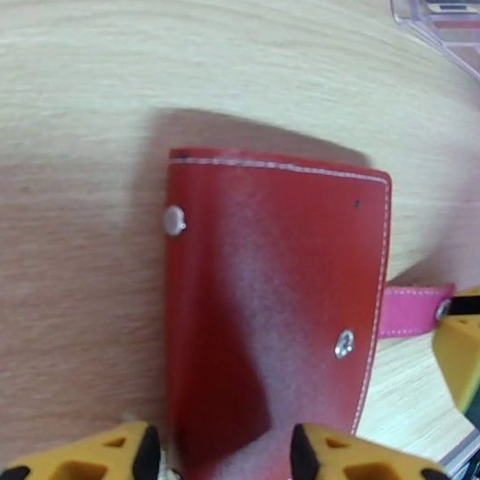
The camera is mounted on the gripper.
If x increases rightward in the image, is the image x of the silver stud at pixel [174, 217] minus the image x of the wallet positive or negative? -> negative
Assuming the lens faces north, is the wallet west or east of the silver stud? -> east
